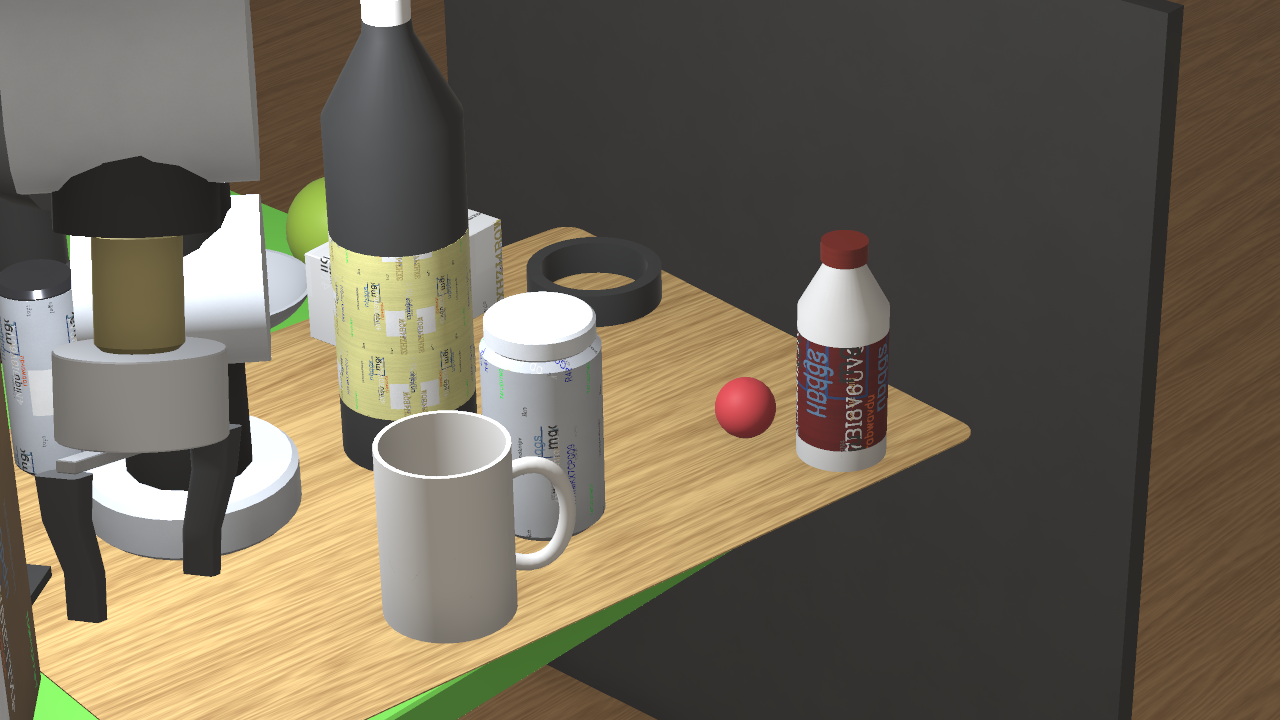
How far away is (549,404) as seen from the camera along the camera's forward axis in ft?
5.969

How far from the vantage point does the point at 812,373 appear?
6.284 feet

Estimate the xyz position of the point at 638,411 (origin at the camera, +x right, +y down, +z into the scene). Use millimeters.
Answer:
(-1, 34, 2014)

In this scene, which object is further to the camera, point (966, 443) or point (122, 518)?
point (966, 443)

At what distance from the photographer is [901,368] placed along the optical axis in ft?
7.847

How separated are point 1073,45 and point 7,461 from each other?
2.854 feet

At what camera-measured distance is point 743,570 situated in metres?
2.606

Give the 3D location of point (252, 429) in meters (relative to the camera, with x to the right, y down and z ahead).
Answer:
(-0.246, 0.044, 1.929)

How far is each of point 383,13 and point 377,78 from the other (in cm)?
3.9

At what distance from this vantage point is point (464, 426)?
5.871 feet

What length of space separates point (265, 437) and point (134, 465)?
3.58 inches

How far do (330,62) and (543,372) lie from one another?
7.909ft

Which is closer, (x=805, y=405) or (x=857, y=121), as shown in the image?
(x=805, y=405)

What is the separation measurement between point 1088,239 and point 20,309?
786 millimetres

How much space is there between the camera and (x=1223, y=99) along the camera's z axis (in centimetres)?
399.8

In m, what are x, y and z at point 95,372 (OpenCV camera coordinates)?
(-0.252, 0.006, 1.408)

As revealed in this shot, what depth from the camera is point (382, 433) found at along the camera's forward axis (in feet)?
5.795

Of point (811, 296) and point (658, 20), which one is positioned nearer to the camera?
point (811, 296)

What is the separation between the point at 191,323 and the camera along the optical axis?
5.894 feet

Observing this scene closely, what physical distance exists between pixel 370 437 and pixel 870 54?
22.43 inches

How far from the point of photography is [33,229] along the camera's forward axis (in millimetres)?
2065
